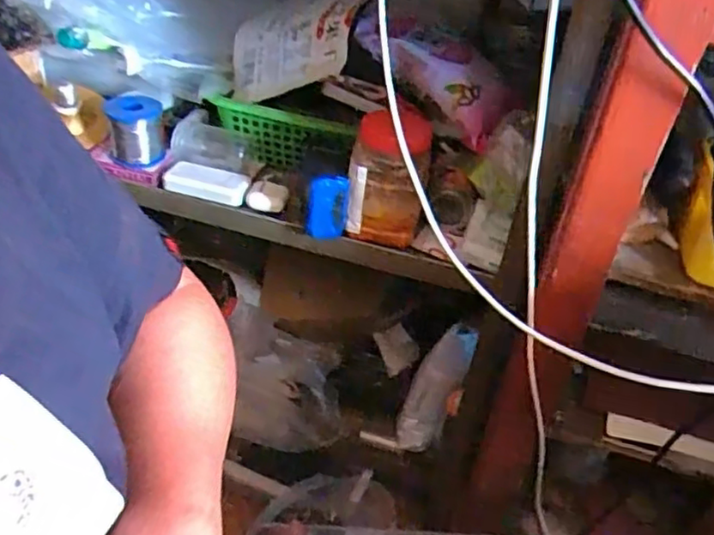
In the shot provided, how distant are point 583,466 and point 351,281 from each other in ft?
1.29

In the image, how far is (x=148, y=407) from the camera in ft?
1.17

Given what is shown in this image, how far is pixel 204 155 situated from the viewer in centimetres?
79.0

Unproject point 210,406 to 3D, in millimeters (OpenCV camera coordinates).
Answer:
(-83, 79, 375)

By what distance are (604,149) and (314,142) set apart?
0.37 m

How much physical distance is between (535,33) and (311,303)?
1.531ft

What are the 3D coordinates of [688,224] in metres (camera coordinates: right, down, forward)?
(0.267, -0.035, 0.531)

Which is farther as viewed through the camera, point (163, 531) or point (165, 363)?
point (165, 363)

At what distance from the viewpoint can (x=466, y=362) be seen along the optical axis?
87.7 cm

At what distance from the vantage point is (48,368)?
0.840 ft

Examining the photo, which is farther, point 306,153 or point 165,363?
point 306,153

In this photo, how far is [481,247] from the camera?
2.225 ft

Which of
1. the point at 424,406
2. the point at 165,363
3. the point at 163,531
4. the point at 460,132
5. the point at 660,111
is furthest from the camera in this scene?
the point at 424,406

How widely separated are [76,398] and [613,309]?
64.2 cm

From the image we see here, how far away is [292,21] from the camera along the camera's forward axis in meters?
0.73

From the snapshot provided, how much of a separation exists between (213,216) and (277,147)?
113 millimetres

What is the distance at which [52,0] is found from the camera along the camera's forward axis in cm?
70.5

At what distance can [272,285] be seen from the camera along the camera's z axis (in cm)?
94.1

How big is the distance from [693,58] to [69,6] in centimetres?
61.8

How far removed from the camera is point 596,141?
18.71 inches

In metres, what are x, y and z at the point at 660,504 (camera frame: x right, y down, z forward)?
(0.379, 0.297, 0.823)

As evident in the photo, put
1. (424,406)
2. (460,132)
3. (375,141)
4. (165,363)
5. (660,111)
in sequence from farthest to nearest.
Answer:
(424,406) > (460,132) > (375,141) > (660,111) > (165,363)

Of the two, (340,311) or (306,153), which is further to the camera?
(340,311)
